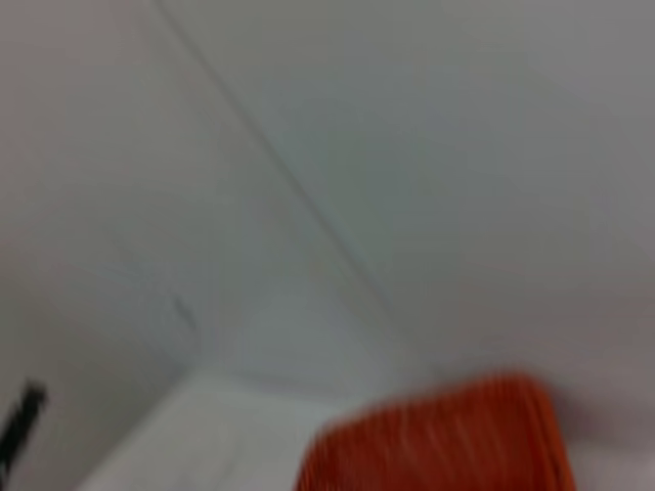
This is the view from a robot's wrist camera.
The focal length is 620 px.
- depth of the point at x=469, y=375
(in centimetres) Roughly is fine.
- I'd say 48 centimetres.
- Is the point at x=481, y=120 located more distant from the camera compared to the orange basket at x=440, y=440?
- Nope
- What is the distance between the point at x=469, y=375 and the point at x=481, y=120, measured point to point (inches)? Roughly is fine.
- About 9 inches, straight-line.
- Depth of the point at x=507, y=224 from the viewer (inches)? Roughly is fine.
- Around 14 inches.
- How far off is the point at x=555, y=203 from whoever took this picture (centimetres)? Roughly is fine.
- 33 centimetres or so.
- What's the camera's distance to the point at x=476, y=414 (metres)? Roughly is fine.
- It's roughly 0.46 metres from the lens.
